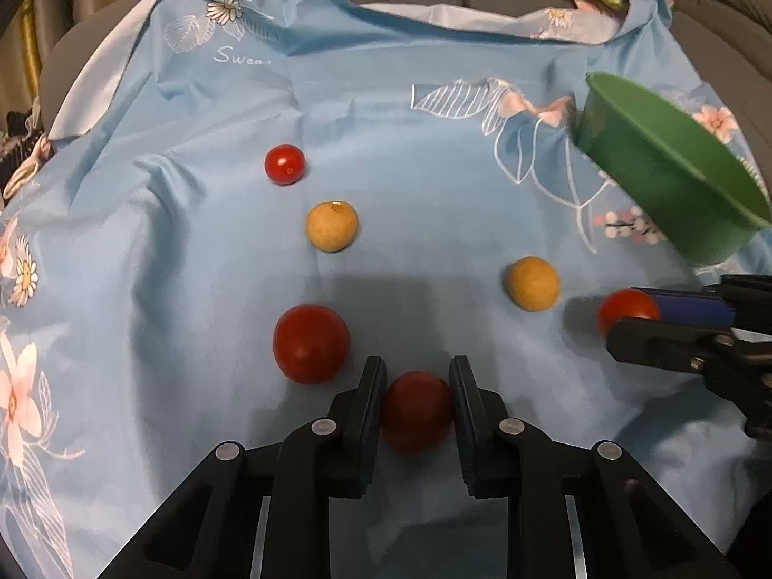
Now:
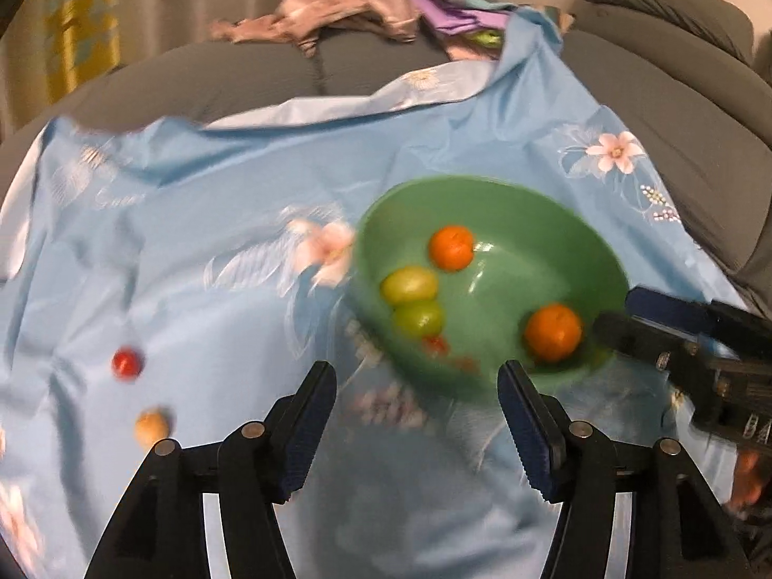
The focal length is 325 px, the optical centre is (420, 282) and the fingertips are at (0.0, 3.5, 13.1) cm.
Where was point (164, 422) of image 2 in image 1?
[355, 217]
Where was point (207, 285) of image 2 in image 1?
[411, 104]
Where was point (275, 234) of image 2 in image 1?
[478, 83]
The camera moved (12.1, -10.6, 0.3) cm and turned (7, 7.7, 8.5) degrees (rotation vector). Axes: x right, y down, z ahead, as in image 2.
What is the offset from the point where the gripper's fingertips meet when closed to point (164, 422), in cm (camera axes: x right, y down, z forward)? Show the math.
Same point in image 1: (355, 217)
Lens distortion: too large to triangulate
Depth by eye: about 16.0 cm
Right of the camera: about -18.0 cm
Down from the camera: about 9.9 cm
From the fingertips = (right, down, depth) - fingertips = (-18.0, 9.9, 16.0) - (0.0, 3.5, 13.1) = (-18.0, 6.4, 2.9) cm
Is that point where the fingertips would close? no
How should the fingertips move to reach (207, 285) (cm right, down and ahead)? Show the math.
Same point in image 1: (411, 104)
Lens distortion: too large to triangulate
Depth by eye: about 22.8 cm
Right of the camera: about -17.7 cm
Down from the camera: about 0.3 cm
From the fingertips = (right, down, depth) - fingertips = (-17.7, 0.3, 22.8) - (0.0, 3.5, 13.1) = (-17.7, -3.2, 9.7) cm
Is that point where the fingertips would close? no
